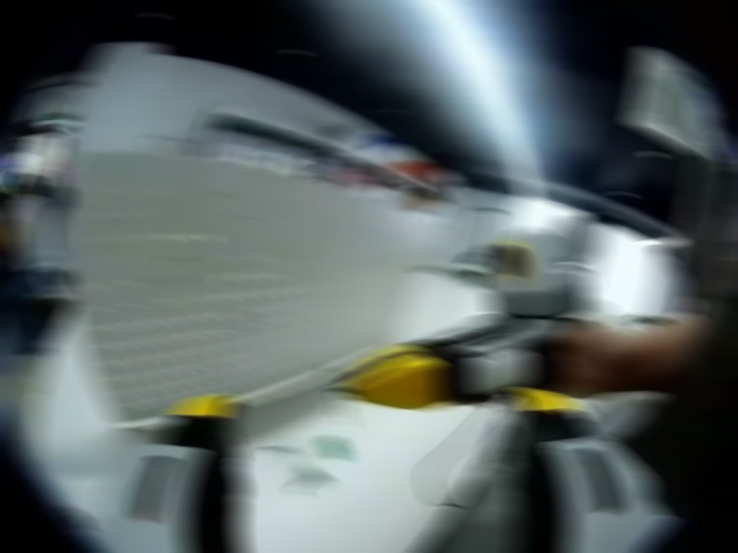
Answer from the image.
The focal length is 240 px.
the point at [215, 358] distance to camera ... 29 centimeters
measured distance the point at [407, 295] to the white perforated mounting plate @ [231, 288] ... 47 centimeters
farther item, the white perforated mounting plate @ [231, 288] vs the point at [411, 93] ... the point at [411, 93]
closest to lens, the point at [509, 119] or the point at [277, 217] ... the point at [277, 217]
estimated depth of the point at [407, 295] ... 66 centimeters
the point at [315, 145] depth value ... 248 centimeters
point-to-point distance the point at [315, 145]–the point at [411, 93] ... 138 centimeters
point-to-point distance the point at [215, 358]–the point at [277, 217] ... 22 centimeters
